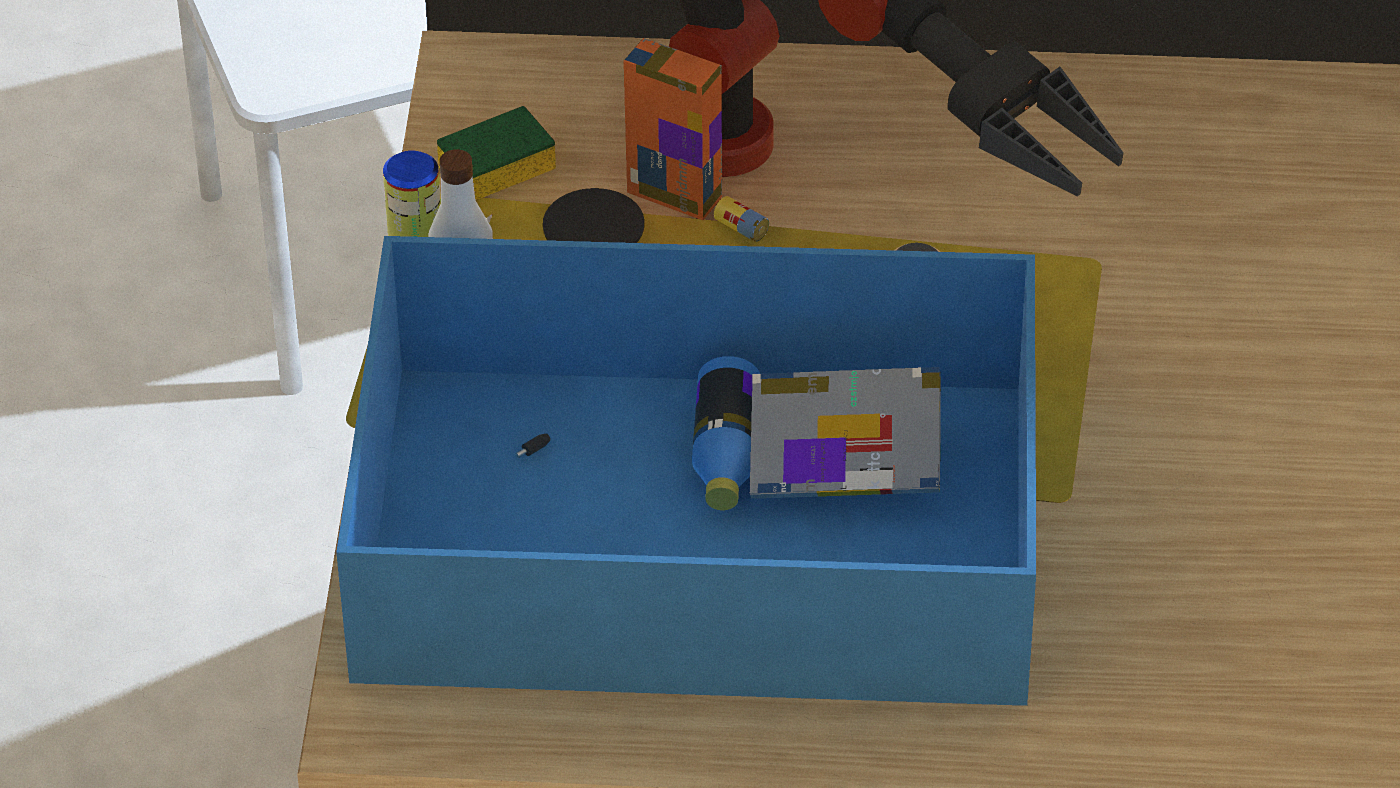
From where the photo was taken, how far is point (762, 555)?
395.8 centimetres

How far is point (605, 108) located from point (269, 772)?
3.307 ft

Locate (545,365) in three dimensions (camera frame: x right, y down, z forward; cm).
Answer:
(-14.6, -2.7, 411.7)

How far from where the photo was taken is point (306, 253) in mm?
5598

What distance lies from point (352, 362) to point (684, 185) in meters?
1.278

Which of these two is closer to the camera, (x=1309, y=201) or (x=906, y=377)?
(x=906, y=377)

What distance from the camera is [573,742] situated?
3.807m

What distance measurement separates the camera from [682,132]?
4.212 m

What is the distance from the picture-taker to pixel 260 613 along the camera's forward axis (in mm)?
5156

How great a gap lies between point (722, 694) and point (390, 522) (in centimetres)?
36.9

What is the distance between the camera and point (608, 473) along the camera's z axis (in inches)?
158.77

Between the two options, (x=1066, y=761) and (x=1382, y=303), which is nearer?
(x=1066, y=761)

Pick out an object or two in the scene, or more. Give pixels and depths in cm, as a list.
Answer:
- coaster (594, 217): 428.0 cm
- bottle (723, 428): 398.9 cm

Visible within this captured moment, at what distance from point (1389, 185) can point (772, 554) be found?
79.3 cm

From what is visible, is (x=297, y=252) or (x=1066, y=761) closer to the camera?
(x=1066, y=761)

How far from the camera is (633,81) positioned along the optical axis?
4.200 metres

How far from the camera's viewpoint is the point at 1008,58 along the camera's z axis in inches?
160.31

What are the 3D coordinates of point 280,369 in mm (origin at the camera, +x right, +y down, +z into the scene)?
(-520, -30, 5391)
